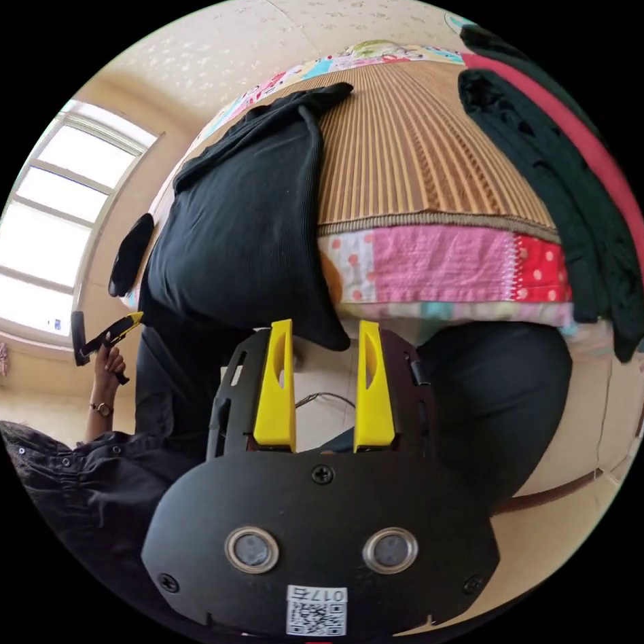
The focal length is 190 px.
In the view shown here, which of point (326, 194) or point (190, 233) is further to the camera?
point (190, 233)

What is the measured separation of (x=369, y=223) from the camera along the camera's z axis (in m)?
0.15

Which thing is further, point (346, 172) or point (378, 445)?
point (346, 172)

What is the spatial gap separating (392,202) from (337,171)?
79mm

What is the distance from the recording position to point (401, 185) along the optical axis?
0.453 feet

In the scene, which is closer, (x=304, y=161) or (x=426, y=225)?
(x=426, y=225)

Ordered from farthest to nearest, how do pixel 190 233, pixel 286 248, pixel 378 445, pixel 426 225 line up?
pixel 190 233 → pixel 286 248 → pixel 426 225 → pixel 378 445

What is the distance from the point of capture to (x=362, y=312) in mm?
184

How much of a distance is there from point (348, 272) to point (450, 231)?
3.74 inches

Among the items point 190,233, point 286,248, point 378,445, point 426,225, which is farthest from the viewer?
point 190,233

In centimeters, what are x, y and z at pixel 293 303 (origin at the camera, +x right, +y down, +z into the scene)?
(-3.0, -1.9, 20.1)

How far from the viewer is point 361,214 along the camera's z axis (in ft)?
0.50

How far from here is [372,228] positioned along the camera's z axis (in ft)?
0.49

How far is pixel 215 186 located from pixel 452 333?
17.40 inches

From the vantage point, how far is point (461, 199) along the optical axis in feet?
0.38

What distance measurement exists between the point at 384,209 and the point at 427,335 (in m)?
0.14

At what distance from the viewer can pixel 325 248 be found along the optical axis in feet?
0.56

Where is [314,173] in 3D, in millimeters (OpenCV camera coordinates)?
(-8, -161, 171)

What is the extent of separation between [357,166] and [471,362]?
225 millimetres

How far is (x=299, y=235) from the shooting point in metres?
0.17

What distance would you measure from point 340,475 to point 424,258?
0.15m

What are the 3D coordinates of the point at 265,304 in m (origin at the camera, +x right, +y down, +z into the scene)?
(-0.067, -0.021, 0.218)

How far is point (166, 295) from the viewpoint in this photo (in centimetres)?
31.7
